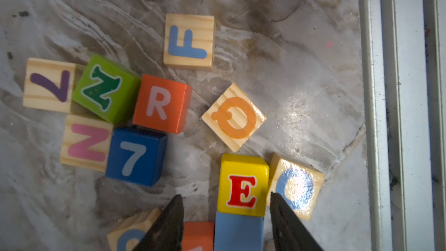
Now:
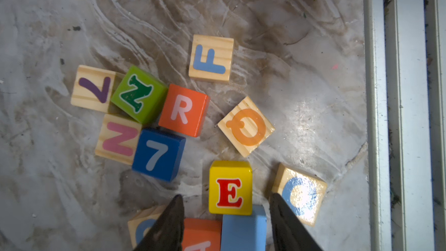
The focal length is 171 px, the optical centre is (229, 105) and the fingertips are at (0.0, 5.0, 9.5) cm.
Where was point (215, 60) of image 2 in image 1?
[193, 42]
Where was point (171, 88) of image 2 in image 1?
[144, 79]
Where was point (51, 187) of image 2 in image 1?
[14, 204]
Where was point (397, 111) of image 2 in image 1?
[395, 89]
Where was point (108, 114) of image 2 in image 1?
[71, 115]
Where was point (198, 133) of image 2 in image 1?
[181, 128]
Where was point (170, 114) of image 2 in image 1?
[145, 110]
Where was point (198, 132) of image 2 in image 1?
[180, 128]
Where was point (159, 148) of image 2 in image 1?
[135, 149]
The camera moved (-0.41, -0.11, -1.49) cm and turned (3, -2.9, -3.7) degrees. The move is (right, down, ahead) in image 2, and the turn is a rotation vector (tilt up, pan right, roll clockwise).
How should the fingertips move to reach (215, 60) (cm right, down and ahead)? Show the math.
Same point in image 1: (193, 42)
Lens distortion: small
Corrected for the turn = (193, 42) rotated by (-3, 2.9, 3.7) degrees = (206, 51)
Parallax in x = 206 - 215 = -9 px, too small to triangulate
Depth ≈ 12.3 cm
Right of the camera = (x - centre x) * depth / focal length = (215 - 229) * 12.3 / 171 = -1.0 cm
Down from the camera = (y - centre y) * depth / focal length = (60 - 105) * 12.3 / 171 = -3.2 cm
From the fingertips = (right, down, depth) - fingertips = (-1.0, -3.2, 12.3) - (0.0, 5.0, 9.5) = (-1.0, -8.2, 2.8) cm
Between the fingers? no
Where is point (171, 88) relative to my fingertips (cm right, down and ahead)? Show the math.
Same point in image 1: (144, 79)
Lens distortion: small
Corrected for the turn = (144, 79) rotated by (-3, 2.9, 3.7) degrees = (157, 84)
Parallax in x = 157 - 171 = -14 px
Pixels from centre = 157 - 229 = -72 px
Depth = (focal length * move right - pixels from centre * move ahead) / parallax = (171 * (-0.41) - (-72) * (-1.49)) / (-14) = (-70.11 - 107.28) / (-14) = -177.39 / (-14) = 12.7 cm
Right of the camera = (x - centre x) * depth / focal length = (171 - 229) * 12.7 / 171 = -4.3 cm
Down from the camera = (y - centre y) * depth / focal length = (88 - 105) * 12.7 / 171 = -1.3 cm
From the fingertips = (right, down, depth) - fingertips = (-4.3, -1.3, 12.7) - (0.0, 5.0, 9.5) = (-4.3, -6.3, 3.2) cm
Between the fingers? no
